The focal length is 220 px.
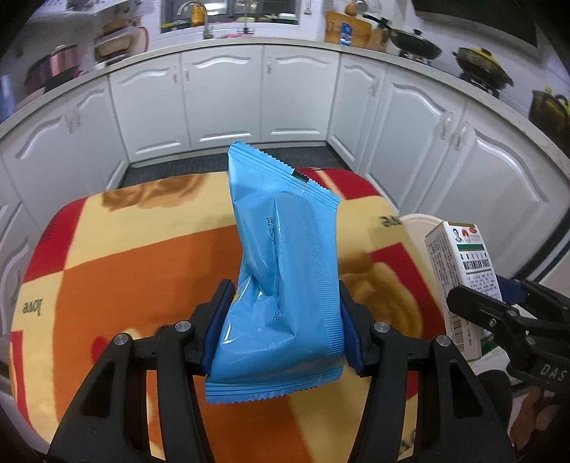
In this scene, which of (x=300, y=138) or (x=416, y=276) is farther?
(x=300, y=138)

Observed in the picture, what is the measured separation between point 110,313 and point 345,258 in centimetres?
24.9

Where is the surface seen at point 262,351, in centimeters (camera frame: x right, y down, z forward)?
(-0.7, 4.2, 7.0)

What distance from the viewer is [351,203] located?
10.97 inches

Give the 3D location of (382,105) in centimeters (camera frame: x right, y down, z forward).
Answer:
(45.7, -57.8, 80.1)

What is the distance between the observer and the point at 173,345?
62 millimetres

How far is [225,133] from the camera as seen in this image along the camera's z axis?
124.5 cm

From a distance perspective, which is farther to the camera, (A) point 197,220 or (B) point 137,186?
(B) point 137,186

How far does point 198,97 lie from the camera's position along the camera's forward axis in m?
1.015

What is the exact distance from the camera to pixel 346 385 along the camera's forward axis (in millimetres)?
138

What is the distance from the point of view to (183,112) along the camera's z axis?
105.5 cm

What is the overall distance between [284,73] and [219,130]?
0.527 metres

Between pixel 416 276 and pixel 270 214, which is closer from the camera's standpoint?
pixel 270 214

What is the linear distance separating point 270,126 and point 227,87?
0.384 meters

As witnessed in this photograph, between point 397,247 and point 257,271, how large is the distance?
0.208m

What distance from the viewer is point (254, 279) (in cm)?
9.4

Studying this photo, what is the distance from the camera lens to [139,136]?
1.063 metres

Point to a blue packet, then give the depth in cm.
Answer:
(285,269), 8.5 cm

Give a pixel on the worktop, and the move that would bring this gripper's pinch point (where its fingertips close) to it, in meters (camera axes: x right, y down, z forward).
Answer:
(117, 264), offset (-0.184, 0.000, 0.063)
